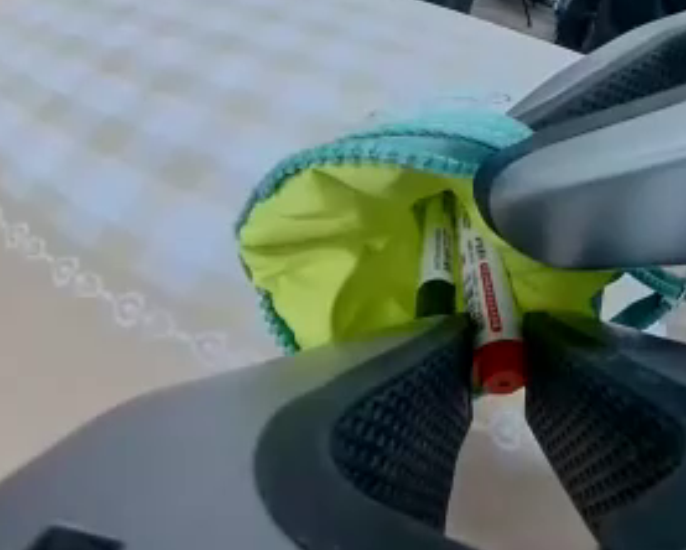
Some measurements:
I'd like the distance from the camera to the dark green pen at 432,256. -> 9.8 centimetres
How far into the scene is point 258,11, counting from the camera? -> 36.3 centimetres
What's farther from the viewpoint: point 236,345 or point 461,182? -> point 236,345
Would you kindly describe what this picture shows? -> A gripper is reaching toward an open teal pouch with a bright yellow-green lining that holds a red-capped marker and a dark-capped marker, on a table with a pale checked covering.
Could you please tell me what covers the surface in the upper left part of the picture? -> It is a pale checked tablecloth.
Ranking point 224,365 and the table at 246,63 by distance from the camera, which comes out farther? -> the table at 246,63
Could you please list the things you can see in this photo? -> I can see a zippered pouch, two markers, a table with a checked covering, and gripper fingers.
